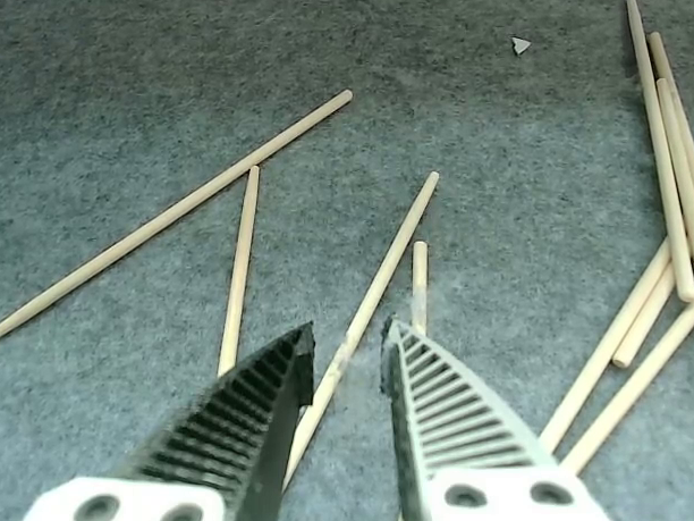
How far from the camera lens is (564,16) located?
0.279m

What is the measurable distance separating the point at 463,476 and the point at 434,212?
15.2cm

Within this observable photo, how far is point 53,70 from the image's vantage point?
23.5cm

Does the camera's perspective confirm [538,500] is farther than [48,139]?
No

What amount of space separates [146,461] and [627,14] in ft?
1.047

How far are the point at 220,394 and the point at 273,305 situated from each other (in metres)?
0.084

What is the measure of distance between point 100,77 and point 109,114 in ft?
0.076

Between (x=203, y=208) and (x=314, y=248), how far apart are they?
4.9cm

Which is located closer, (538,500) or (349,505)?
(538,500)

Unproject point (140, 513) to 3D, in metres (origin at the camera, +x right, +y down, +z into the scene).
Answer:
(-0.029, 0.036, 0.073)

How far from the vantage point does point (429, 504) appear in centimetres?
7.1

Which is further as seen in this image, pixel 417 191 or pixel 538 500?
pixel 417 191

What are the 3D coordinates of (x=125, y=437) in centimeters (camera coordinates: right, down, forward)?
(-7.2, 5.8, 16.7)

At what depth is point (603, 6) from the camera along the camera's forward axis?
286 mm

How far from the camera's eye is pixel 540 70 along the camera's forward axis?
0.258 meters

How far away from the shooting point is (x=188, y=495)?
0.077 meters

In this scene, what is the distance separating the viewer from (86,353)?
17.9 centimetres

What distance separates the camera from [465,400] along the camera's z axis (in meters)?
0.092

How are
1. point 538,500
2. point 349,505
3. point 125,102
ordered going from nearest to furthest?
point 538,500 < point 349,505 < point 125,102

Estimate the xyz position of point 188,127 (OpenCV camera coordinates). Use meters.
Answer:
(-0.070, -0.059, 0.226)

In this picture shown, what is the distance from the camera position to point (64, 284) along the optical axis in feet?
0.613

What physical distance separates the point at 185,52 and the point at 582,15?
0.210 metres

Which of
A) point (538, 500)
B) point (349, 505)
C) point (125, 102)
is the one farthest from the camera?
point (125, 102)
